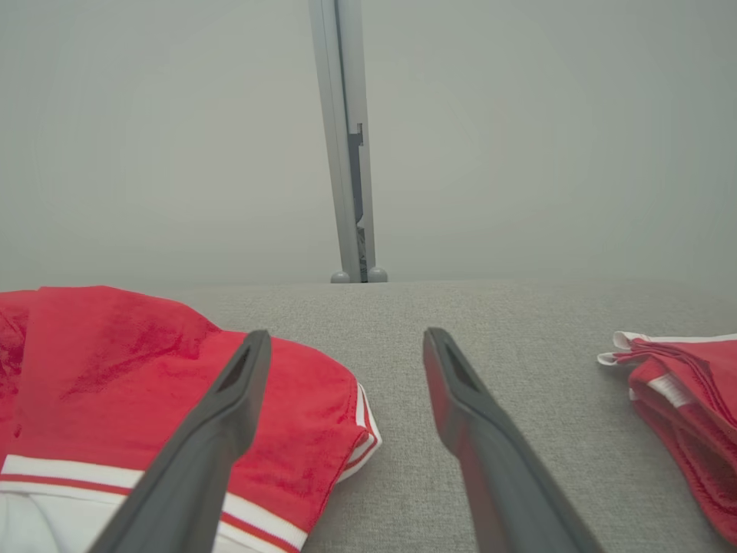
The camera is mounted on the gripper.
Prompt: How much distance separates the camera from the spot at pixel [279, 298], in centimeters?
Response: 41.7 cm.

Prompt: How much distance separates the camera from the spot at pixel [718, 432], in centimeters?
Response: 18.6 cm.

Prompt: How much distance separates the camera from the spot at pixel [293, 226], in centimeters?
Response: 71.3 cm.

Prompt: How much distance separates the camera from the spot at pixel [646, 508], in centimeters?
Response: 19.0 cm.

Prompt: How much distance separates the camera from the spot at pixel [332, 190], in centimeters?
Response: 67.9 cm.

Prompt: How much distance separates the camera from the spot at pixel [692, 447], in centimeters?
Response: 20.5 cm.

